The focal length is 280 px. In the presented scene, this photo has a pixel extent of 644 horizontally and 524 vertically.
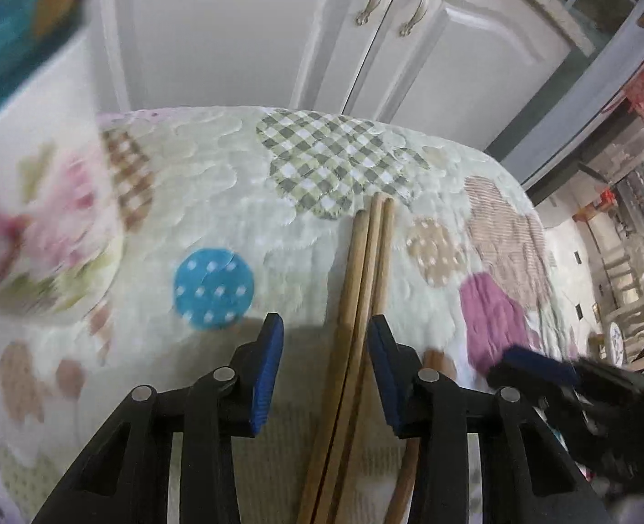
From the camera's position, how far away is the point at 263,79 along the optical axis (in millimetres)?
353

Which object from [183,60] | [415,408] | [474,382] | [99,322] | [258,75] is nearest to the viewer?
[415,408]

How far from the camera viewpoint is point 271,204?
0.157 m

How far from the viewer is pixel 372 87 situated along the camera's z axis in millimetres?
409

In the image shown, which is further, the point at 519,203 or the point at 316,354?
the point at 519,203

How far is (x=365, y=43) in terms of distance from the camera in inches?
12.62

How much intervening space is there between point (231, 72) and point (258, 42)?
6.2 cm

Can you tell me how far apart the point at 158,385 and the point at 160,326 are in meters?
0.029

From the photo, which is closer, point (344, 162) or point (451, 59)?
point (344, 162)

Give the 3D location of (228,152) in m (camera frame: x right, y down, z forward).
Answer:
(-0.060, -0.069, 0.163)

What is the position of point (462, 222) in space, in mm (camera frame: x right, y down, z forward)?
(108, -30, 195)

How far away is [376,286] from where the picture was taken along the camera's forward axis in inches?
5.97

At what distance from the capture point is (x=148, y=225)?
0.434 ft

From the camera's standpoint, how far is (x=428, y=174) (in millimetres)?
202

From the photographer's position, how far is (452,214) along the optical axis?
19.3 cm

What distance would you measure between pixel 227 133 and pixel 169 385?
157mm

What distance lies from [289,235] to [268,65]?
0.330m

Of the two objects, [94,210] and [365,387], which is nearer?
[94,210]

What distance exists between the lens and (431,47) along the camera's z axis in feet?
1.084

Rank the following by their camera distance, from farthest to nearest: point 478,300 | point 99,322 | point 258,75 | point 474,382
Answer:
point 258,75
point 478,300
point 474,382
point 99,322

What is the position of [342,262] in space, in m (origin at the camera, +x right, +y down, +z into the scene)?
(0.011, 0.000, 0.154)

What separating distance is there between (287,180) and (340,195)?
0.034m

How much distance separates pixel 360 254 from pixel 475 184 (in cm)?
14.7
